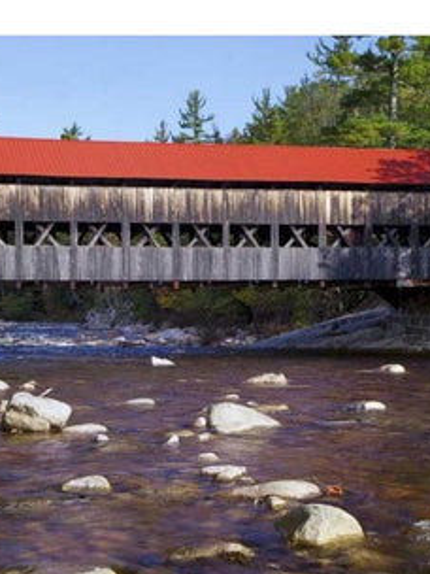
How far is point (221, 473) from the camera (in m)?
6.820
